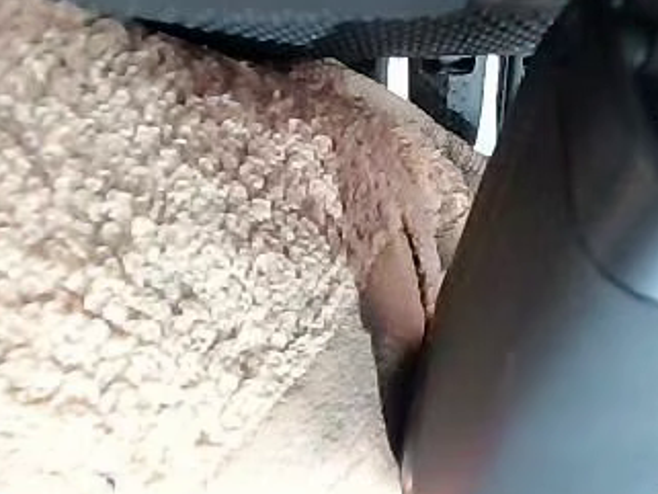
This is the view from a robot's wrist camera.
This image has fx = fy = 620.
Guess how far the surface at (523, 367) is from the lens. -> Estimated at 7.1 centimeters.
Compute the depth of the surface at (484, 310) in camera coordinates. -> That's 7.3 centimeters.
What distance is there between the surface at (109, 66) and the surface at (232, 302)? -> Estimated: 2.9 centimeters.
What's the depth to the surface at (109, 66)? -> About 7.0 centimeters.
